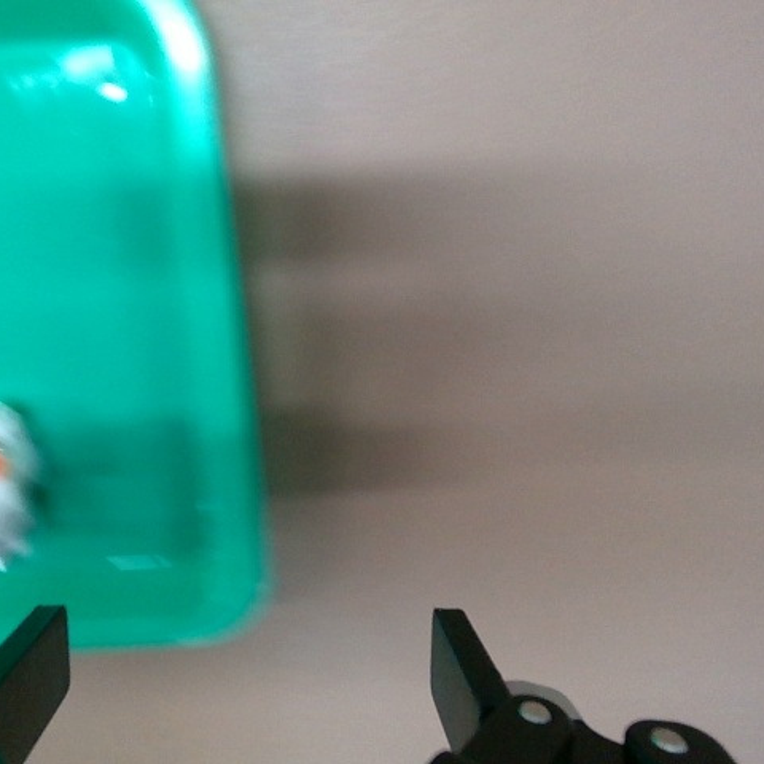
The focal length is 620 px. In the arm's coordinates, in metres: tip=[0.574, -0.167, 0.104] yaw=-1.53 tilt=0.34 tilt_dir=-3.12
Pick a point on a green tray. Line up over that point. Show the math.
Green tray: at (16, 191)
Where the gripper would land: (267, 429)
Error right in the image ≈ -0.088 m
Error up in the image ≈ 0.099 m
Image right, in the arm's axes = (cos(yaw), sin(yaw)) = (cos(-1.53), sin(-1.53)) = (0.041, -0.999)
Image up, in the arm's axes = (-sin(yaw), cos(yaw)) = (0.999, 0.041)
Move = error right × image right + error up × image up = -0.088 × (0.041, -0.999) + 0.099 × (0.999, 0.041) = (0.095, 0.092) m
New position = tip + move = (0.574, -0.167) + (0.095, 0.092) = (0.669, -0.075) m
Length of the move = √(0.095² + 0.092²) = 0.132 m
Already lined up (within 0.02 m)? 0.132 ≥ 0.02, so no
